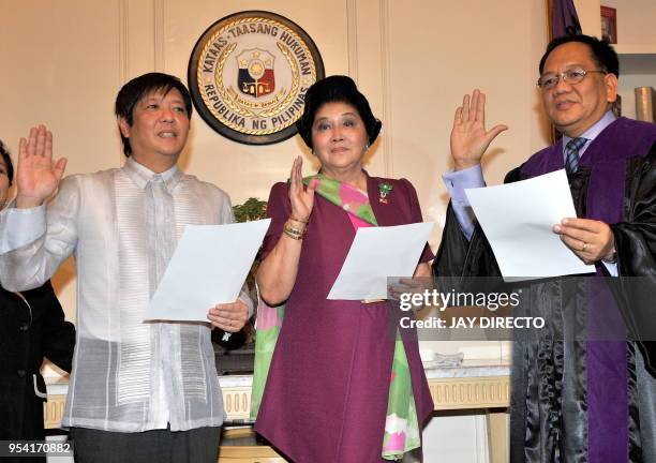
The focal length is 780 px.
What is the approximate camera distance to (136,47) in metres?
3.57

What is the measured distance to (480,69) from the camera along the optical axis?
3744 millimetres

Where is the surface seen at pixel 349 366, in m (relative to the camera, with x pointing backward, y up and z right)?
(-2.14, -0.37, 0.06)

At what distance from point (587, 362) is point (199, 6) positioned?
8.03 feet

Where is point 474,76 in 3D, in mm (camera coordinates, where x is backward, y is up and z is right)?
(-3738, 738, 698)

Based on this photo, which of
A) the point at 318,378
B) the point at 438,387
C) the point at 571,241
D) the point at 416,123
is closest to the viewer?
the point at 571,241

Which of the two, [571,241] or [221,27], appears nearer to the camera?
[571,241]

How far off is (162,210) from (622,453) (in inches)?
54.3

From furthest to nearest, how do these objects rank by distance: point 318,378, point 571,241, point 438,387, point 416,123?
point 416,123, point 438,387, point 318,378, point 571,241

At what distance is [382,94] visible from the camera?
3.69 meters

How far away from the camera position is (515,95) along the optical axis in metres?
3.76

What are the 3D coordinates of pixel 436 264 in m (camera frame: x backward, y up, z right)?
(-2.33, -0.10, 0.32)

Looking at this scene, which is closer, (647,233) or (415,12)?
(647,233)

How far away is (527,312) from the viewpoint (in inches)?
84.9

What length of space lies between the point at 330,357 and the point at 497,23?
225 cm

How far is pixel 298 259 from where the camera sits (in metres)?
2.17

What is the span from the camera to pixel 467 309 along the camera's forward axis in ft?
11.8

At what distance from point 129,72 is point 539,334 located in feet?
7.53

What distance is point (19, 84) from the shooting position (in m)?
3.50

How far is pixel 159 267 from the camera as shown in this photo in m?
2.15

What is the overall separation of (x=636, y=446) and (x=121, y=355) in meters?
1.34

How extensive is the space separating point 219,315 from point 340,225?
0.43 metres

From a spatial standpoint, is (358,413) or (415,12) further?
(415,12)
